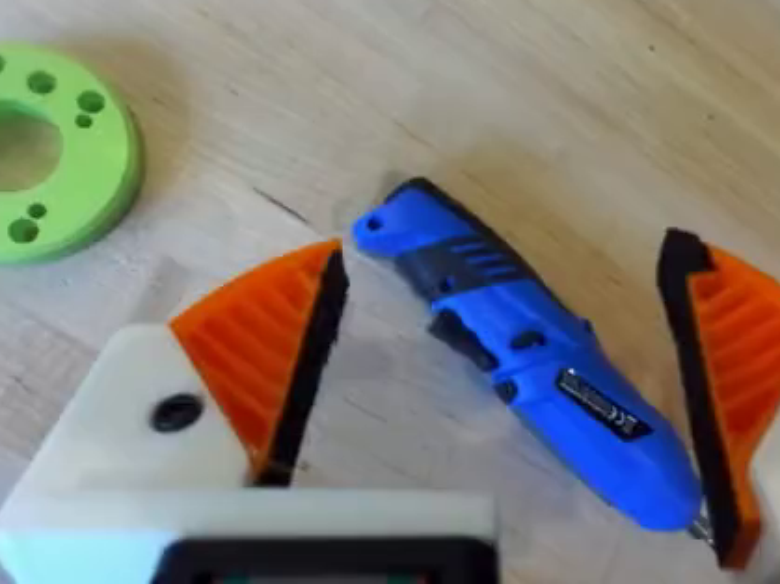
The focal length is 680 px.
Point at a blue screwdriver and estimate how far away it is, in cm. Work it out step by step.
Position in the image: (524, 371)
Edges: (383, 203), (699, 514)
Apparent size = √((699 − 383)² + (514 − 203)²) = 443 px
Physical size ≈ 19.8 cm
Distance = focal length × physical size ÷ apparent size = 680 × 19.8 ÷ 443 = 30.4 cm
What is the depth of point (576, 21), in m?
0.403
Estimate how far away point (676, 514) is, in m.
0.304
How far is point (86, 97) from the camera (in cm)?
29.0
